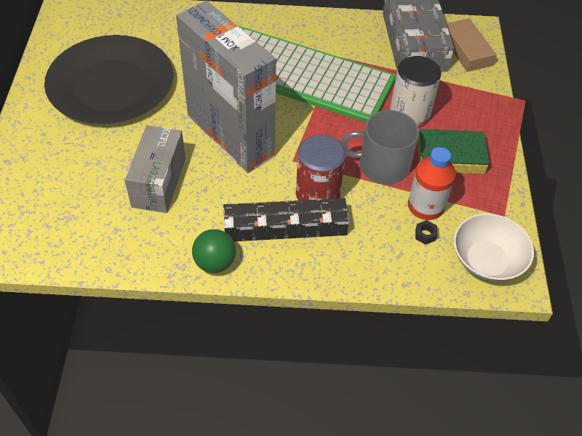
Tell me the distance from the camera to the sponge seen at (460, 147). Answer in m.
Maybe 1.27 m.
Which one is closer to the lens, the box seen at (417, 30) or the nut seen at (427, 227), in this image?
the nut
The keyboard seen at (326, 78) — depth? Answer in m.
About 1.38 m from the camera.
